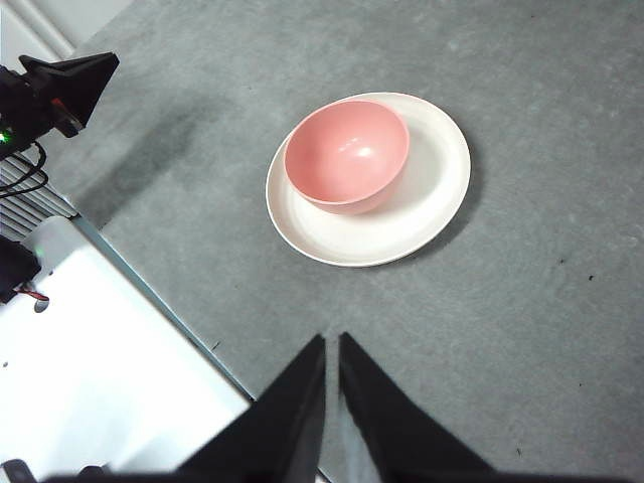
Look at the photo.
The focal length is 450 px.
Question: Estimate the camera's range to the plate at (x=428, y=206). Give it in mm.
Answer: ~429 millimeters

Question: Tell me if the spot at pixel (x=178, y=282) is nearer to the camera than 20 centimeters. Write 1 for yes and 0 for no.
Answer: 0

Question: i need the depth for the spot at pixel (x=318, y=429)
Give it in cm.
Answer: ~10.5 centimeters

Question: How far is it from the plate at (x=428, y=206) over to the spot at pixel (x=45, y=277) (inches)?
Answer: ~17.2 inches

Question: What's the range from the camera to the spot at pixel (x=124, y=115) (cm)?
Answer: ~62.0 centimeters

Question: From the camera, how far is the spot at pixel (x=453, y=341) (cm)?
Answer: ~37.4 centimeters

